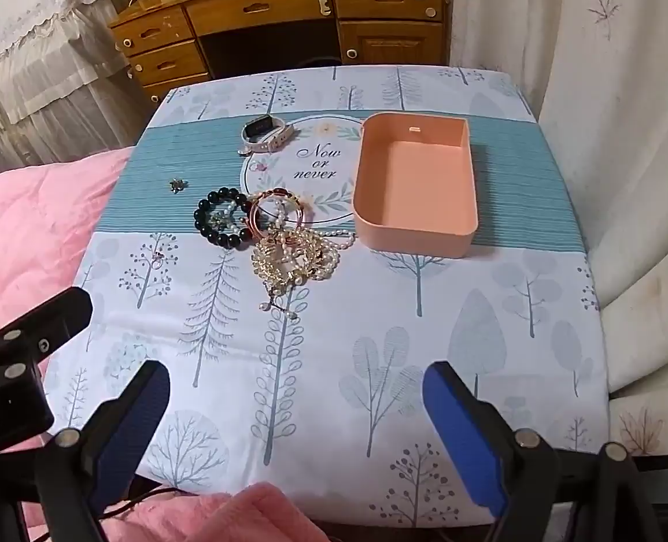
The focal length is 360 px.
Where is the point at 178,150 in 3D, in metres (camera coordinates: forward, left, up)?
(0.500, 0.243, 0.193)

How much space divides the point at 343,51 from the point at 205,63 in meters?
0.512

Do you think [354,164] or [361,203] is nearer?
[361,203]

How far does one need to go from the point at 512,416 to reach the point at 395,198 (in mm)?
268

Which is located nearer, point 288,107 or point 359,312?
point 359,312

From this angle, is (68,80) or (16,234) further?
(68,80)

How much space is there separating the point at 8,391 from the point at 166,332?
0.311 m

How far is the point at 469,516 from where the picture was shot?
0.793ft

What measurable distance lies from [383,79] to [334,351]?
450 mm

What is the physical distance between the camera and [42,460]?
0.179 ft

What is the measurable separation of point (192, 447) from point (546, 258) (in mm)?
422

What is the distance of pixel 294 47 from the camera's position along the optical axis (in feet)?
4.221

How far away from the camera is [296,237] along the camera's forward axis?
0.391 meters

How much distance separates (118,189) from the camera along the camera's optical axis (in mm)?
480

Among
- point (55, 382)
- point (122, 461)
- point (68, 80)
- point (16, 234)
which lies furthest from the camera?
point (68, 80)

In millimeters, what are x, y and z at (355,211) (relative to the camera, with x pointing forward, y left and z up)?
(358, -23, 61)

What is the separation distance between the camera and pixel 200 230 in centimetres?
40.3

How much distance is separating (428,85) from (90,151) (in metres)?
1.603

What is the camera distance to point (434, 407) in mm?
113

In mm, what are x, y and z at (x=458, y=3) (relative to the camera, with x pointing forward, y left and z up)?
(689, -349, 690)

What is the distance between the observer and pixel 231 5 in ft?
2.853

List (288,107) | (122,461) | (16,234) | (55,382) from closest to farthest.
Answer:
(122,461)
(55,382)
(288,107)
(16,234)

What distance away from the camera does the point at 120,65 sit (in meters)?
1.087
